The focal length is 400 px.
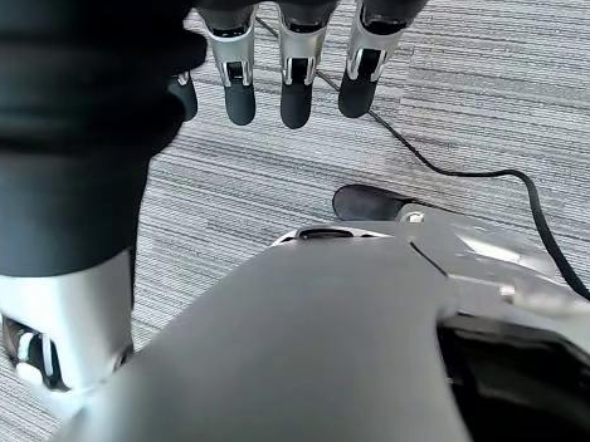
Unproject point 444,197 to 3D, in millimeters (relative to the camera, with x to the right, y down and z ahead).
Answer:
(194, -31, 537)

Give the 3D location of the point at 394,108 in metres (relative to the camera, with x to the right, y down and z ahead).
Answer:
(0.135, -0.155, 0.554)

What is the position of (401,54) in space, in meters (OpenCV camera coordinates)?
(0.145, -0.229, 0.553)

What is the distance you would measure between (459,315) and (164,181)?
59.0 centimetres

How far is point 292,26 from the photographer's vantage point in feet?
0.45

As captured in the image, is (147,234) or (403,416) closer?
(403,416)

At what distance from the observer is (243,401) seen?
6.6 centimetres

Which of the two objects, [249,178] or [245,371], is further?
[249,178]

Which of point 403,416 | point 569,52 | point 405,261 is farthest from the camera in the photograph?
point 569,52

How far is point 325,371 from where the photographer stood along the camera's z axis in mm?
72

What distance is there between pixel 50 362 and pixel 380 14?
0.13m

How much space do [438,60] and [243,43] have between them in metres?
0.48

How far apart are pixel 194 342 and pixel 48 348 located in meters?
0.03

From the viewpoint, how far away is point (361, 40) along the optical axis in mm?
148

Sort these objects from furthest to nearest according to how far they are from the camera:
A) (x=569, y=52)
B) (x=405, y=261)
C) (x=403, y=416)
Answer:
(x=569, y=52) → (x=405, y=261) → (x=403, y=416)

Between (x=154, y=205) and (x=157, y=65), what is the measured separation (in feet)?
1.94

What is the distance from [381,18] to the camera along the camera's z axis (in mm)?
127

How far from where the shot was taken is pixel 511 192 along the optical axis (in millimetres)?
533

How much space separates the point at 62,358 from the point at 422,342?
0.06 meters

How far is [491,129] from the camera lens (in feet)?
1.77

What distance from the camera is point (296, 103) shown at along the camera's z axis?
0.19 metres

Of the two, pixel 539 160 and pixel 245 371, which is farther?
pixel 539 160

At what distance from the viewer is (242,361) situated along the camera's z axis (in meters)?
0.07
